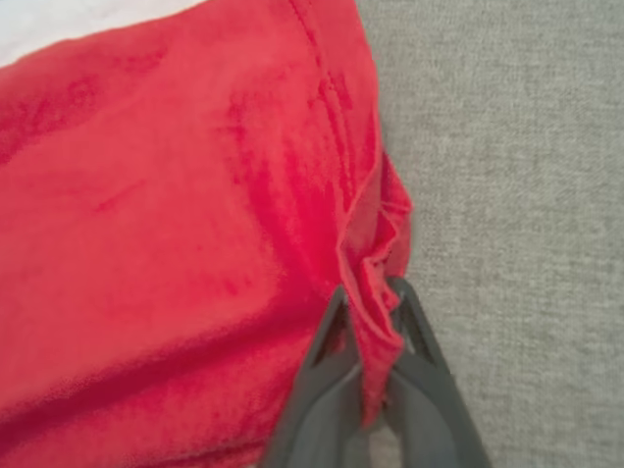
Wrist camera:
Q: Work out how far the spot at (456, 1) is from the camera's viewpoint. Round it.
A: It's roughly 15 centimeters from the lens.
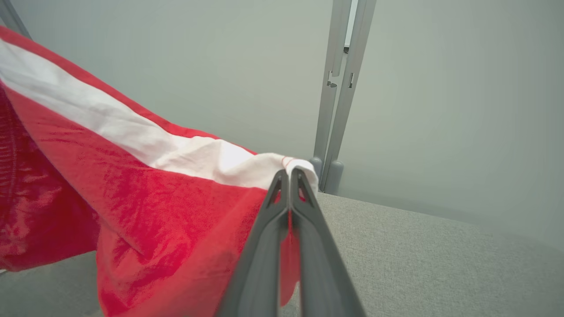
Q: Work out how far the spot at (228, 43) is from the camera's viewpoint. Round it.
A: It's roughly 53 centimeters from the lens.
